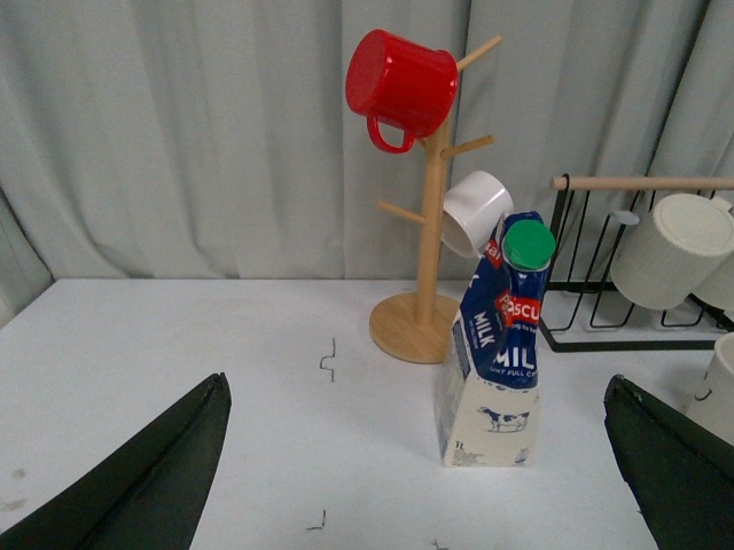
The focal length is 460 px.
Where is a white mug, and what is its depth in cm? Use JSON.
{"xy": [475, 203], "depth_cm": 45.8}
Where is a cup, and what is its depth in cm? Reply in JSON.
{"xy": [401, 83], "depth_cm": 34.6}
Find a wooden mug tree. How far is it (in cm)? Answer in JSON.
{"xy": [408, 323], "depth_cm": 52.5}
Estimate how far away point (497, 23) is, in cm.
43.3
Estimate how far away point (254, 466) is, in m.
0.38
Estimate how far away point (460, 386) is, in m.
0.34
